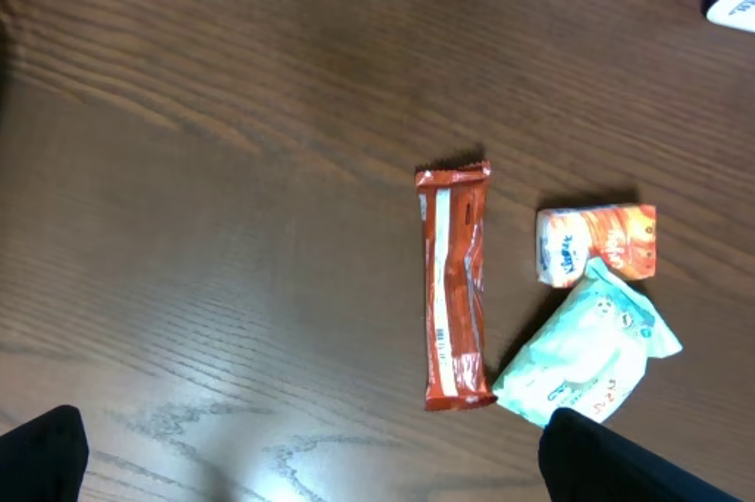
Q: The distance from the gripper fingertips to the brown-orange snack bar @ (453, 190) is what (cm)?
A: 28.2 cm
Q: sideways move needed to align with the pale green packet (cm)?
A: right by 18.1 cm
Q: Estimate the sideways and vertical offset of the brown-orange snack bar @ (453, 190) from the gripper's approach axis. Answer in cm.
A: right by 10.2 cm, down by 3.0 cm
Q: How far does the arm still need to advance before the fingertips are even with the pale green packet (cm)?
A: 19.1 cm
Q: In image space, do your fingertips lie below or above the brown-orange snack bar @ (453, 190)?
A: below
